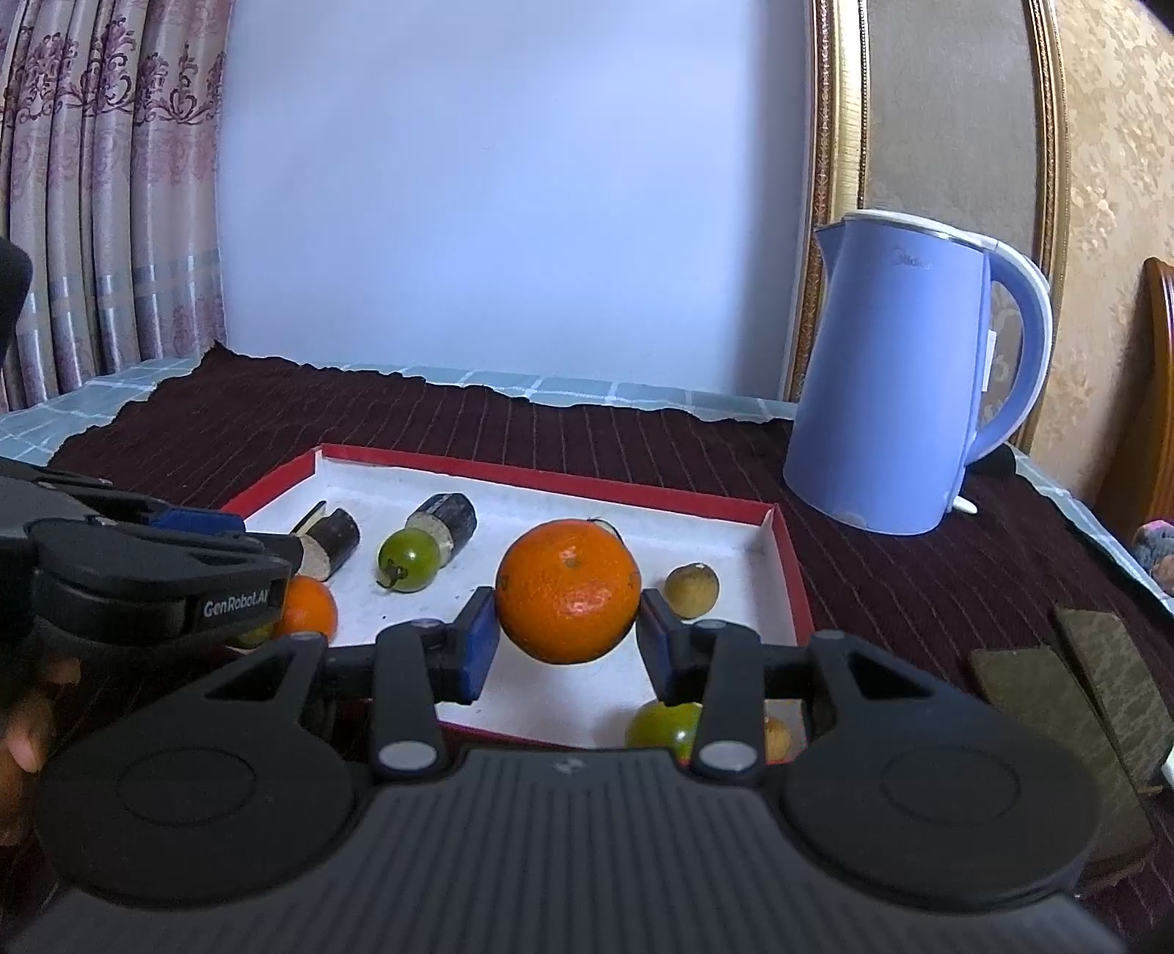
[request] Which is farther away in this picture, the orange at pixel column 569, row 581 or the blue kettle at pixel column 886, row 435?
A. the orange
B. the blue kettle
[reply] B
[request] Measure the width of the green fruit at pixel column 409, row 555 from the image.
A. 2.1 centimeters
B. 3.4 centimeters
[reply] B
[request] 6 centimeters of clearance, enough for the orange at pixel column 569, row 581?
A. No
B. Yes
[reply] B
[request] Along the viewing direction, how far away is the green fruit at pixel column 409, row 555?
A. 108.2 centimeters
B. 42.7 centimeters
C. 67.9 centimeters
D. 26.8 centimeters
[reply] D
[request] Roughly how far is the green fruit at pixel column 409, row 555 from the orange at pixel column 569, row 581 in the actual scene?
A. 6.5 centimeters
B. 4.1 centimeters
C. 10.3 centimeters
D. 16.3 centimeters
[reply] D
